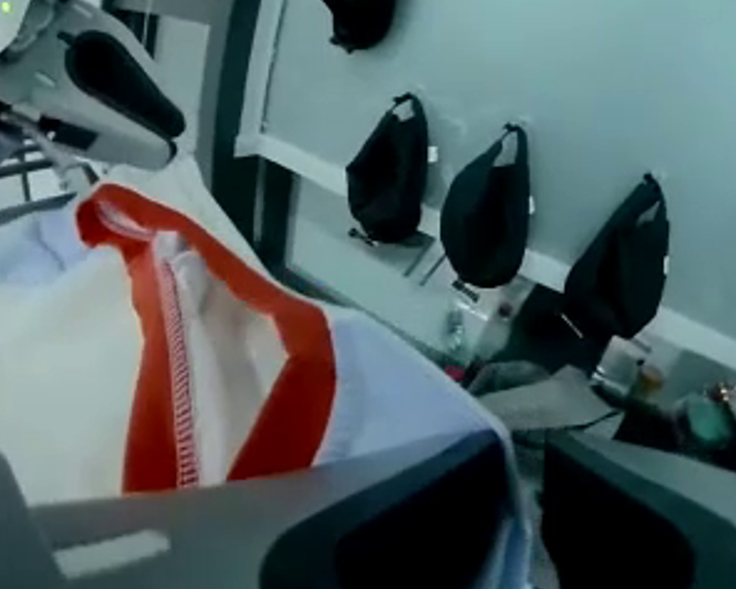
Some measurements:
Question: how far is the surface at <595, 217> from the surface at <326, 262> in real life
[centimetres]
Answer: 71.9

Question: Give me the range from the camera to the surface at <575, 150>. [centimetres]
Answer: 44.5

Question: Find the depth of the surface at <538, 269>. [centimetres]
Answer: 54.5

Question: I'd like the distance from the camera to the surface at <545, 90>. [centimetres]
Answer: 43.9

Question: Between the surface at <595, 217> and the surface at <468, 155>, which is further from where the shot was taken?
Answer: surface at <468, 155>

